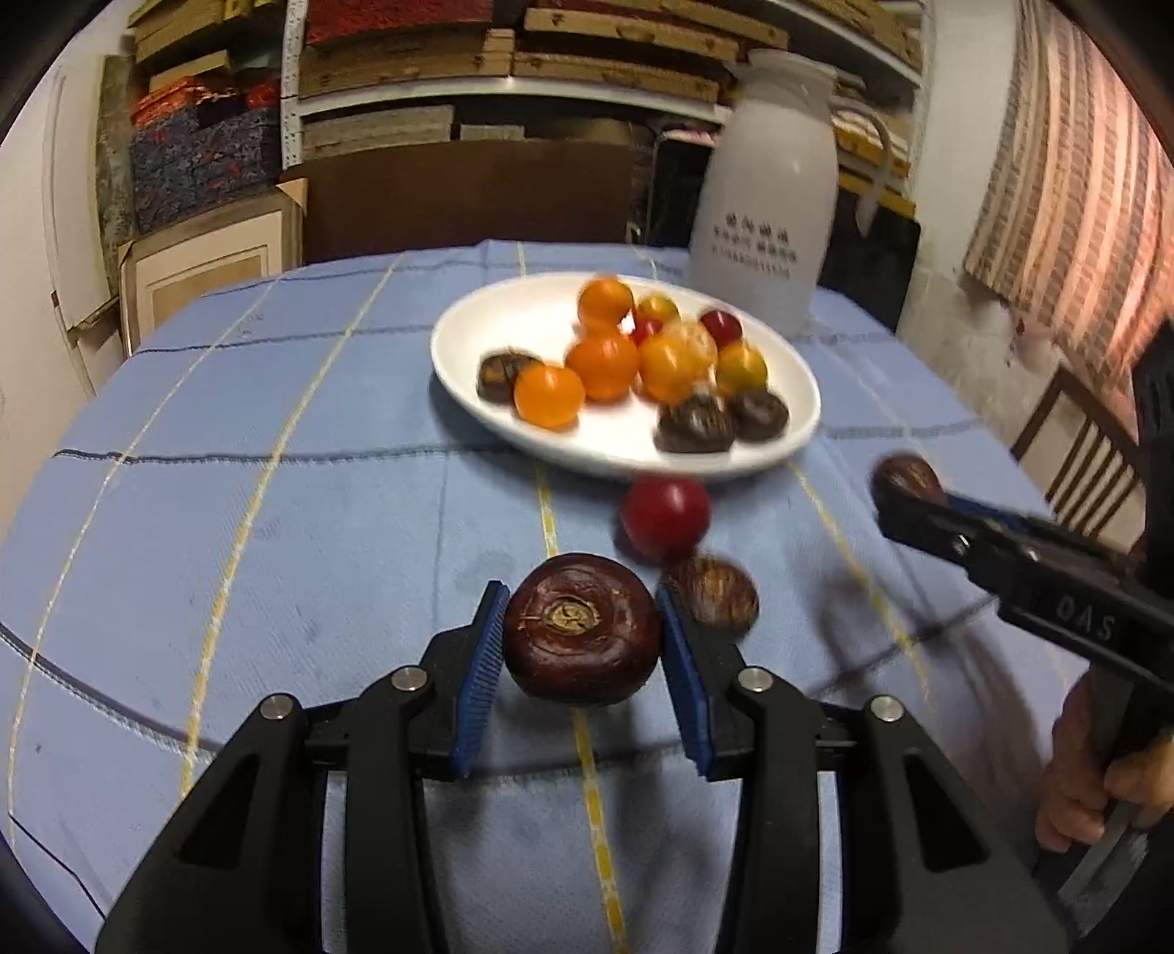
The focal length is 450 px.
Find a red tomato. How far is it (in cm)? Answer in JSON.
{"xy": [666, 511], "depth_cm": 17.8}
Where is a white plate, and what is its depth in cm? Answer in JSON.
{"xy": [527, 312], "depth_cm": 34.3}
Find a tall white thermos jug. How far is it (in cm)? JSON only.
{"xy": [772, 180], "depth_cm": 30.8}
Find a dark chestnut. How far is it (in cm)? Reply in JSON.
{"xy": [580, 637], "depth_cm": 10.5}
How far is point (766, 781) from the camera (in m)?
0.053
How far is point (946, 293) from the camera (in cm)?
105.6
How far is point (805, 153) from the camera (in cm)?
28.6
